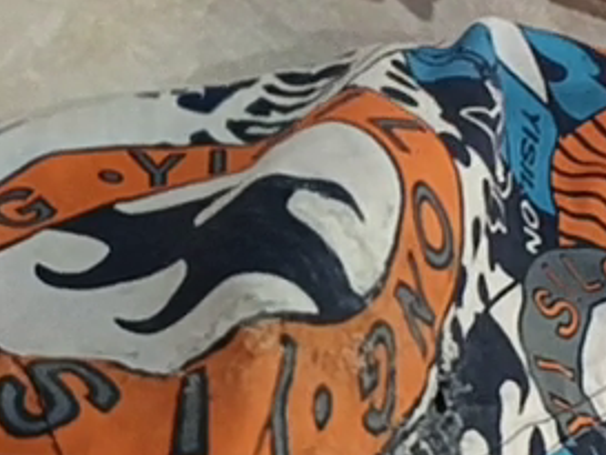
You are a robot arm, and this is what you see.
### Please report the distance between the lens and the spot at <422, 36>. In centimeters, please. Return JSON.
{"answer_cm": 44.7}

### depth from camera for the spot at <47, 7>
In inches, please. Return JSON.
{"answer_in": 11.7}

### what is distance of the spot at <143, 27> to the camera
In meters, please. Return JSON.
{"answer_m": 0.322}

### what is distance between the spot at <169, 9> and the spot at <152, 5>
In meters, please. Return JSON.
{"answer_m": 0.009}

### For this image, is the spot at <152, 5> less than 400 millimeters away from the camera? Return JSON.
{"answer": true}

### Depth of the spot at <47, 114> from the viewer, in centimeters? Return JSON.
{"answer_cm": 23.9}

